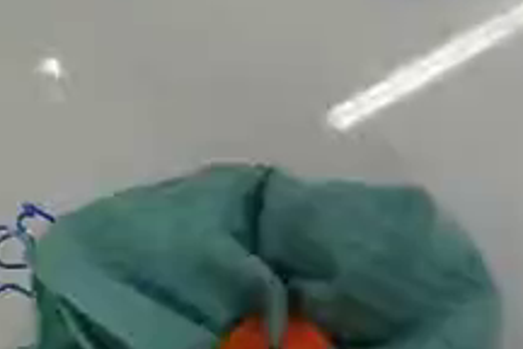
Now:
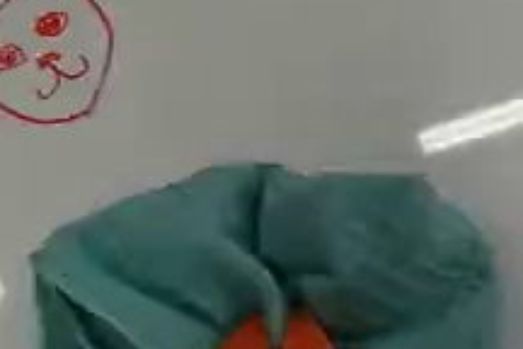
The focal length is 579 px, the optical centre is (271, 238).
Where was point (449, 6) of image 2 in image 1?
out of view
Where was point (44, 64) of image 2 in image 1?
out of view
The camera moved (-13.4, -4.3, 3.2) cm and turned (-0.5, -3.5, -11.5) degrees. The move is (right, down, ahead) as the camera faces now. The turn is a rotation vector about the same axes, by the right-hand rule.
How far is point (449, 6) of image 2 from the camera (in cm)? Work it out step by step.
Match in image 1: out of view, so can't triangulate
Estimated depth ≈ 25.5 cm
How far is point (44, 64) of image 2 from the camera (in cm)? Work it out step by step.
Match in image 1: out of view, so can't triangulate
Estimated depth ≈ 27.4 cm
